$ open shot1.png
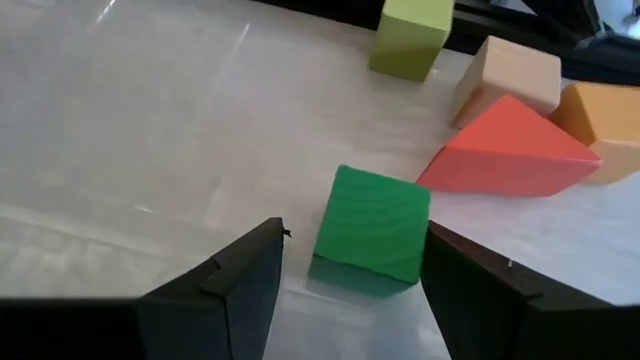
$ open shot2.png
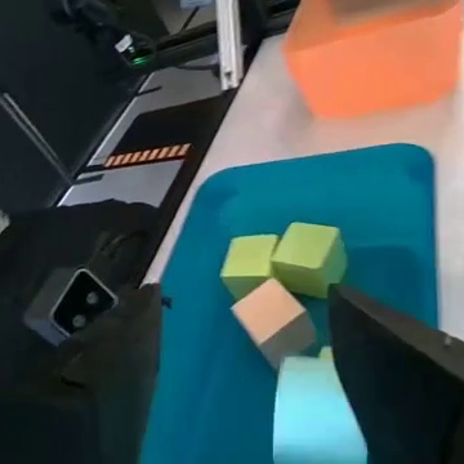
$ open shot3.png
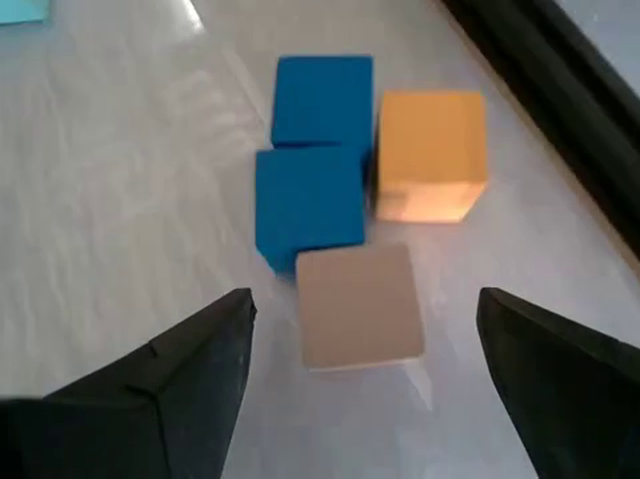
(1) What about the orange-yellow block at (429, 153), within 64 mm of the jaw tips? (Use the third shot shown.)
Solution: Yes.
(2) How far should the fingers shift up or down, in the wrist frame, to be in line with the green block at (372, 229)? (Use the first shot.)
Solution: Up: 9 mm.
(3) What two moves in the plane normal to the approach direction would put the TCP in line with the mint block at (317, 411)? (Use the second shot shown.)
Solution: Right: 31 mm; down: 57 mm.
